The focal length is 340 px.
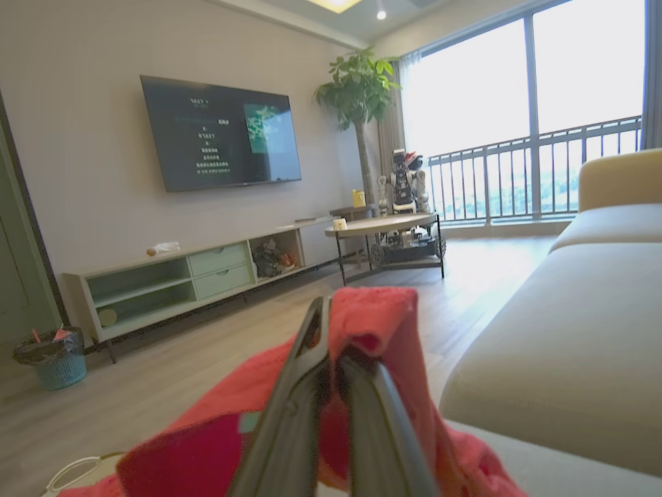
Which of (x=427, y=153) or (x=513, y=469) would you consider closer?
(x=513, y=469)

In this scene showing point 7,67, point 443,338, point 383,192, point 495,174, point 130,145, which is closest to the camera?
point 443,338

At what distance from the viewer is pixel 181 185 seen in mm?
2405

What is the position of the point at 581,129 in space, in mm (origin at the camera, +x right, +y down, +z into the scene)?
(2314, -1098, 3177)

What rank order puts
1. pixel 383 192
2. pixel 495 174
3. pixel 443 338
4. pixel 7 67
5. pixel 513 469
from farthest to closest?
pixel 495 174 > pixel 383 192 > pixel 7 67 > pixel 443 338 > pixel 513 469

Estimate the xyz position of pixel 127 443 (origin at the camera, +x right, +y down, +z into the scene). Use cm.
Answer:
(-67.7, 64.5, 106.3)

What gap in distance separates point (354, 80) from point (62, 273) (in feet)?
9.605

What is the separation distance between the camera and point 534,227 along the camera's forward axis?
3.436 m

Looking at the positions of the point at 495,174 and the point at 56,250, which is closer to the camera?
the point at 56,250

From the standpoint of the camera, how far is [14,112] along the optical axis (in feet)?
5.917

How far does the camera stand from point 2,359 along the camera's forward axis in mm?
2124

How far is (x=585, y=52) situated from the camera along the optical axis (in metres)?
3.072

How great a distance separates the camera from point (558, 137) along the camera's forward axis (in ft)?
10.895

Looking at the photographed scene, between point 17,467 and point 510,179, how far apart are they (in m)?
4.205

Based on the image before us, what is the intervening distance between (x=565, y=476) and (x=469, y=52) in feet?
14.152

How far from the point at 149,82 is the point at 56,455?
216.8 centimetres

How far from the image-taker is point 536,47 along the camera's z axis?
10.945 ft

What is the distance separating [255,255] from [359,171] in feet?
5.855

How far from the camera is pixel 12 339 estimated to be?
95.50 inches

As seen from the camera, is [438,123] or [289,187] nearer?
[289,187]

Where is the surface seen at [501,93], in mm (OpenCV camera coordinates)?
(1759, -1593, 3607)

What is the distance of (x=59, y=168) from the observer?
1942 mm

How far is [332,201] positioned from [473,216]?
1.670 meters
